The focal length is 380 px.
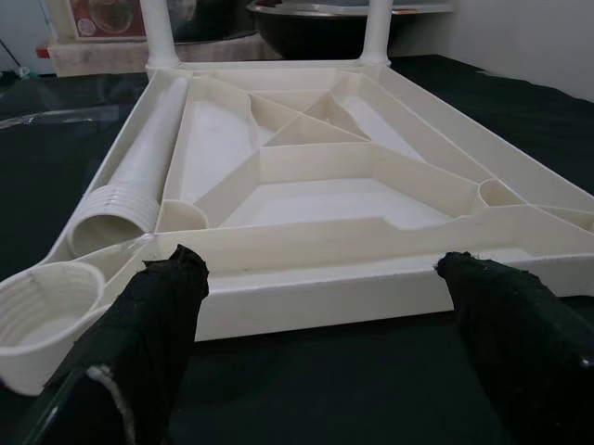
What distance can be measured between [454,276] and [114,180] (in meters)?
0.228

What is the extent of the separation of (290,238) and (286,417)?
8.5cm

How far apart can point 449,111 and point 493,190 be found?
0.449 feet

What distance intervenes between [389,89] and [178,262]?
45.9 cm

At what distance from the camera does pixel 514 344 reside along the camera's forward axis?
0.071 m

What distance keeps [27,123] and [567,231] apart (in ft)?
1.748

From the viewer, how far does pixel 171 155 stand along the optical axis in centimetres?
31.0

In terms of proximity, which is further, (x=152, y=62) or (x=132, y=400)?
(x=152, y=62)

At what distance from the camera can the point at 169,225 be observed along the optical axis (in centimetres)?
21.6

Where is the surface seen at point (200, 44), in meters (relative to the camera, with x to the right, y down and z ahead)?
(-0.238, -0.430, 0.904)

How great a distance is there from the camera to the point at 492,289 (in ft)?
0.258

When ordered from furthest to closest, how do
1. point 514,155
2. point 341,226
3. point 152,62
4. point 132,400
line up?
point 152,62, point 514,155, point 341,226, point 132,400

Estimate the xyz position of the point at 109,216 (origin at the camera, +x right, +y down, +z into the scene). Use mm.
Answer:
(-104, -4, 206)

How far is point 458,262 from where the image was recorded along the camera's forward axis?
0.094 meters

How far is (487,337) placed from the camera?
80 millimetres

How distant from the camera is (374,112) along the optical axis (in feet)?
1.507

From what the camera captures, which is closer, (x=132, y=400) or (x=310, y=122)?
(x=132, y=400)

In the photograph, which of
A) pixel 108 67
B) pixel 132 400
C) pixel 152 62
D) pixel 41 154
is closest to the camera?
pixel 132 400

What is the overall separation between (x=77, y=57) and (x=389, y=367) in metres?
0.969

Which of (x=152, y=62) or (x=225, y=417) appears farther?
(x=152, y=62)

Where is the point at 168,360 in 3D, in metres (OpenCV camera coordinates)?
(-0.026, 0.027, 0.074)

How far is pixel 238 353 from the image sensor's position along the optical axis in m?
0.184

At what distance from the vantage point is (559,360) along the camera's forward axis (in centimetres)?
6.0
